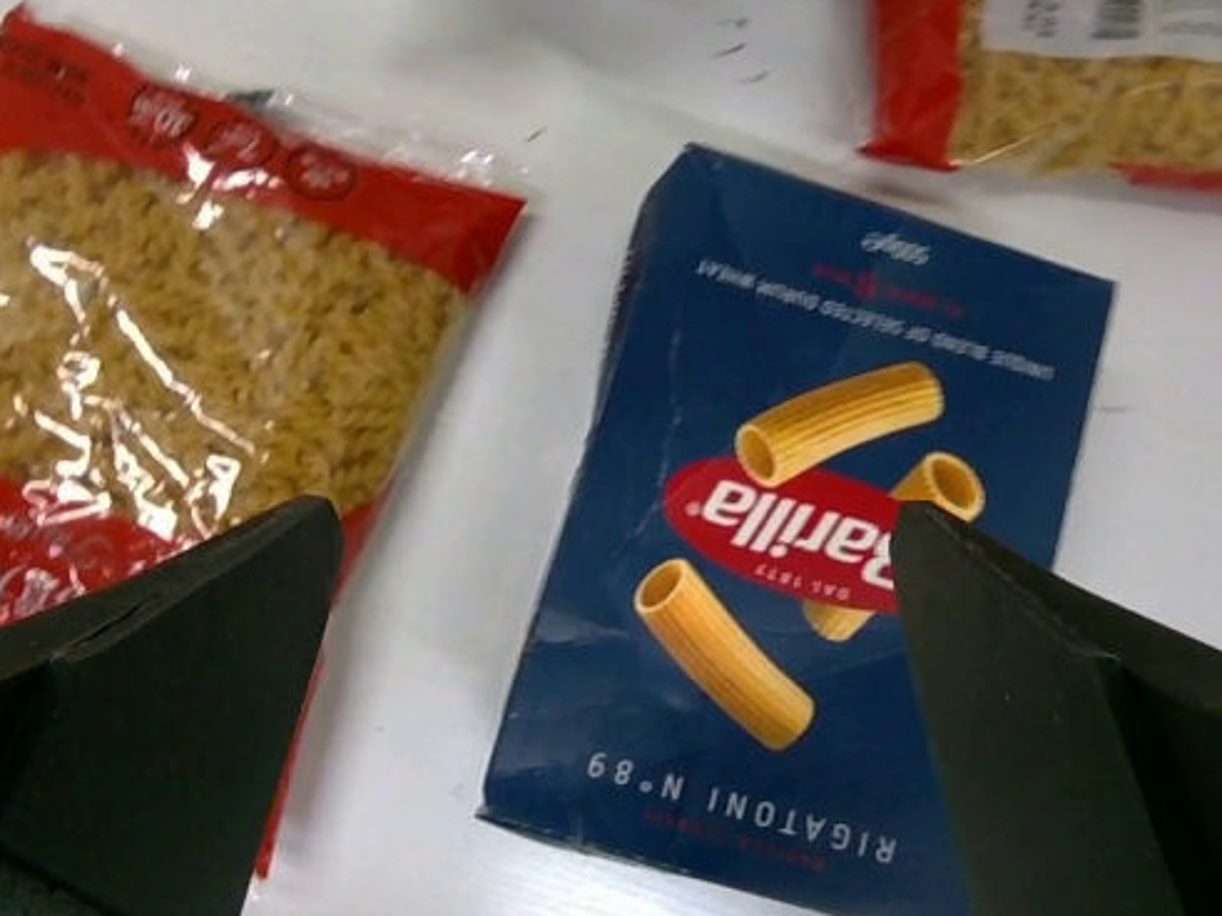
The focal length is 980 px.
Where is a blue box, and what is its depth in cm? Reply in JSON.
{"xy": [802, 551], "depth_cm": 27.5}
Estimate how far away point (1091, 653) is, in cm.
8.4
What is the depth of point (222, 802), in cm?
11.2
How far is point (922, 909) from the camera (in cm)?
26.6
